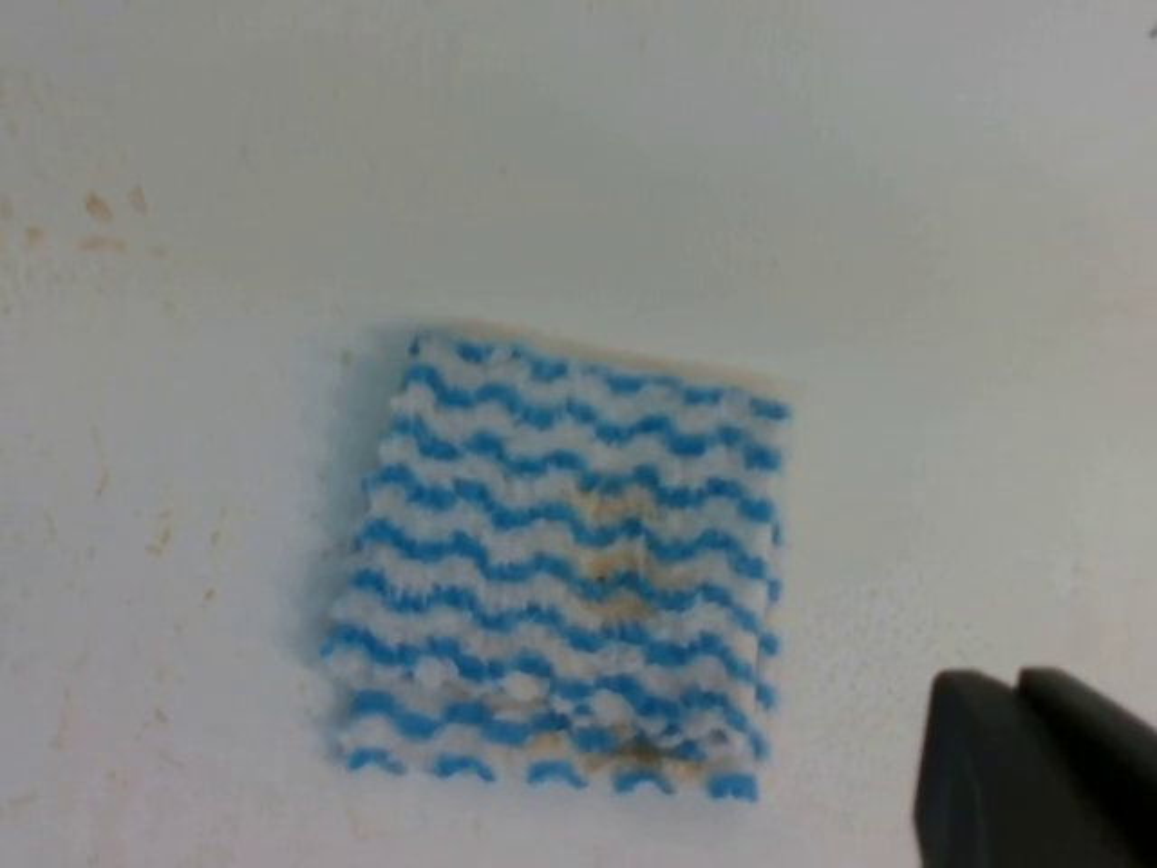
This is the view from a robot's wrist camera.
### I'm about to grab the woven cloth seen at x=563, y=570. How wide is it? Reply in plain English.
It measures about 0.113 m.

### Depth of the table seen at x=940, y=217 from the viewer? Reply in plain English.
About 0.353 m from the camera.

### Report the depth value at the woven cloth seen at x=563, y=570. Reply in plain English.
Its depth is about 0.282 m.

